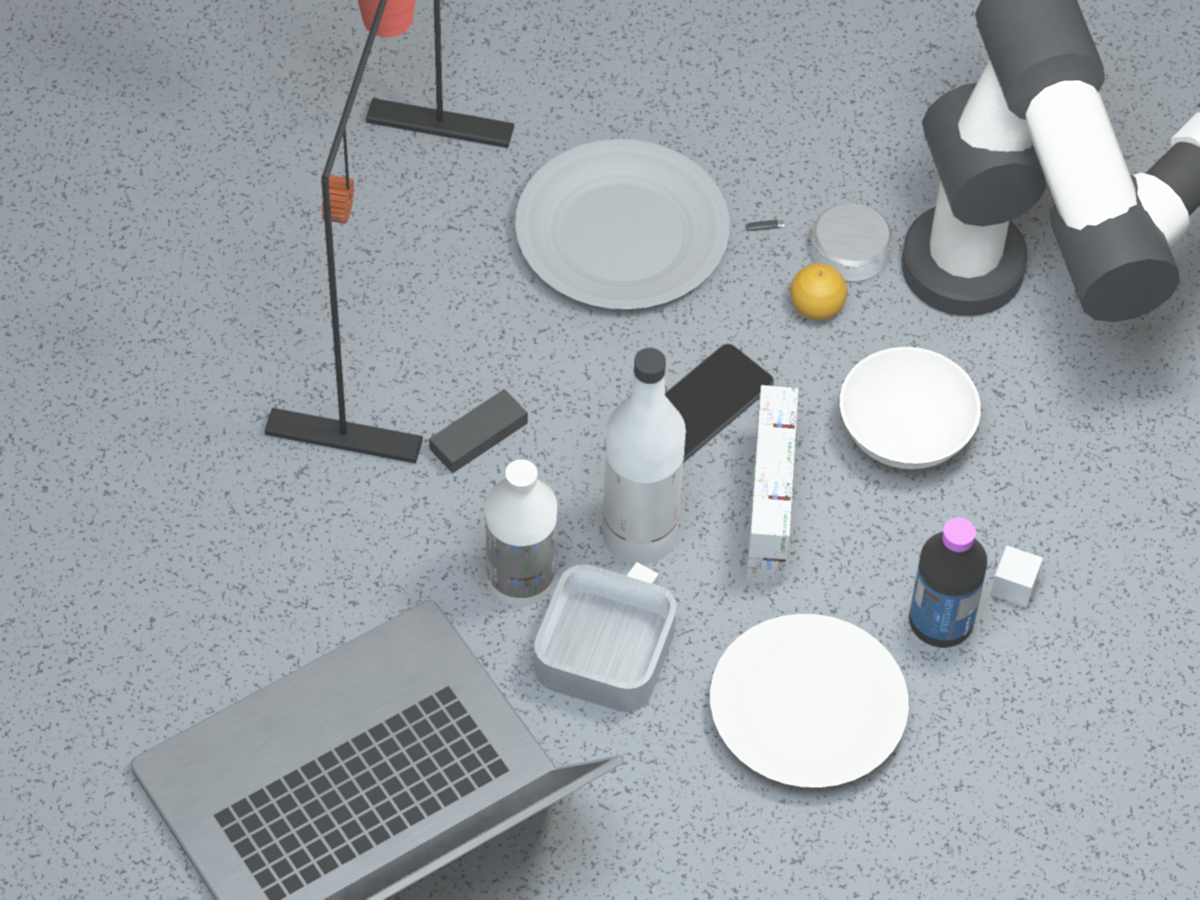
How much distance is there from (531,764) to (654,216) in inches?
26.98

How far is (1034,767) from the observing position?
325.5cm

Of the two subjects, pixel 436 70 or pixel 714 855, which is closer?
pixel 714 855

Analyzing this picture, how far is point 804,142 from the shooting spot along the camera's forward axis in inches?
144.96

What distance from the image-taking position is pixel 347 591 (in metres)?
3.349

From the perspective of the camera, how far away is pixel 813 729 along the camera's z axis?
3268 mm

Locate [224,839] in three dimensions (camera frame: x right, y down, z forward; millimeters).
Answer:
(-355, 369, 3179)

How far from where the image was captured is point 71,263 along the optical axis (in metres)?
3.568

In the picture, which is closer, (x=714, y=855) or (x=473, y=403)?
(x=714, y=855)

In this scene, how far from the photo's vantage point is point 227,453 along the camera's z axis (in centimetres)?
343.8

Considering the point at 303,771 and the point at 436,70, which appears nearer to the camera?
the point at 303,771

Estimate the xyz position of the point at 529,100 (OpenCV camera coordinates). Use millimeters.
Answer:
(-78, -386, 3706)

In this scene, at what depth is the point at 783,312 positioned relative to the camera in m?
3.553

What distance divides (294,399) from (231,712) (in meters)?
0.380

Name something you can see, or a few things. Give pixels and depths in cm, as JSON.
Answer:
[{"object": "can", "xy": [852, 240], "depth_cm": 356.4}, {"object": "bowl", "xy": [909, 407], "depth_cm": 348.3}]

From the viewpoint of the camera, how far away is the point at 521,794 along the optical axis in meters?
3.139

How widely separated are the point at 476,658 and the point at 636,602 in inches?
6.72

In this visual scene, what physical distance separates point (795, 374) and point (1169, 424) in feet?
1.282
